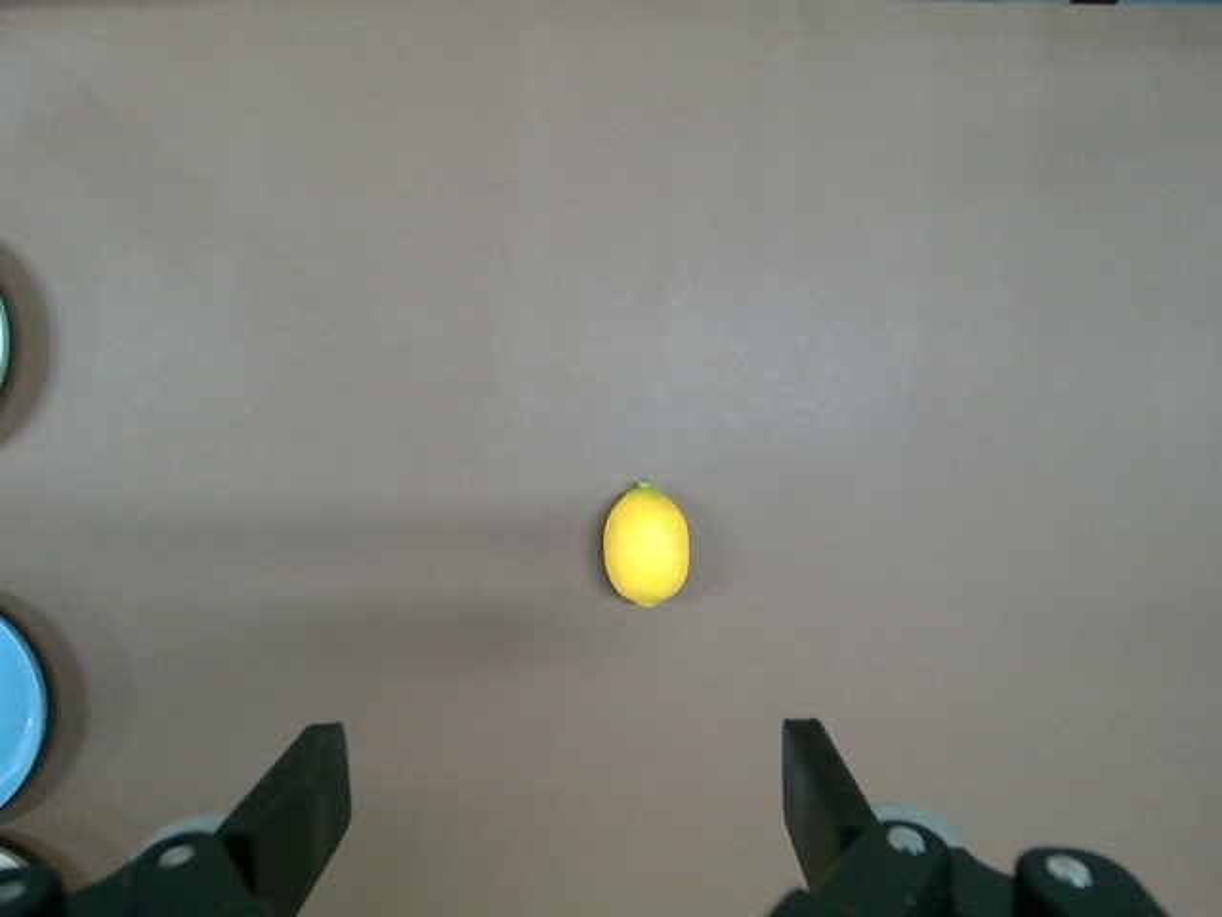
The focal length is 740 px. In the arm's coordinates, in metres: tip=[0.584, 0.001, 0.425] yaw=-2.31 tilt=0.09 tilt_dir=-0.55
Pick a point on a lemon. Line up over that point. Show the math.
Lemon: at (646, 545)
Where the gripper would land: (605, 524)
Offset right in the image ≈ 0.030 m
Offset up in the image ≈ -0.012 m
Image right, in the arm's axes = (cos(yaw), sin(yaw)) = (cos(-2.31), sin(-2.31)) = (-0.674, -0.739)
Image up, in the arm's axes = (-sin(yaw), cos(yaw)) = (0.739, -0.674)
Move = offset right × image right + offset up × image up = 0.030 × (-0.674, -0.739) + (-0.012) × (0.739, -0.674) = (-0.029, -0.014) m
Target = tip + move = (0.584, 0.001) + (-0.029, -0.014) = (0.555, -0.013) m
Length of the move = √((-0.029)² + (-0.014)²) = 0.032 m
Already lined up (within 0.02 m)? 0.032 ≥ 0.02, so no
